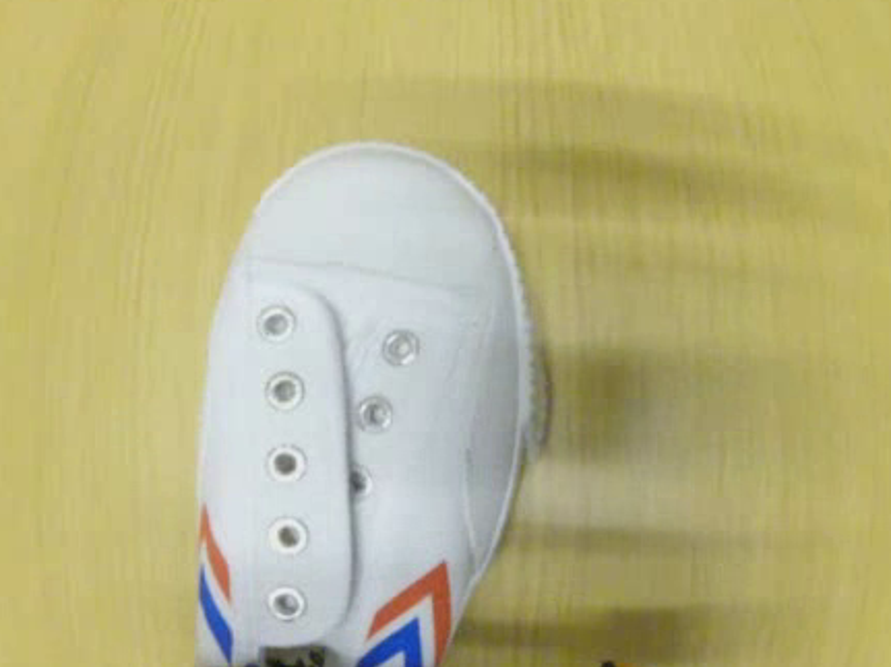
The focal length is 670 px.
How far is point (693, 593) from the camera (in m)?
0.179
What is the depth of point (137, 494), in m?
0.201
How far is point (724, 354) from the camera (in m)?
0.188
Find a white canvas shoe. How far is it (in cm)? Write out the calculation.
Pixel: (375, 416)
Opposite edges: (198, 525), (496, 540)
Apparent size = sqrt((496 - 198)^2 + (540 - 525)^2) = 298 px
Physical size: about 7.1 cm
Distance from the camera = focal length * physical size / apparent size = 670 * 7.1 / 298 = 16.0 cm
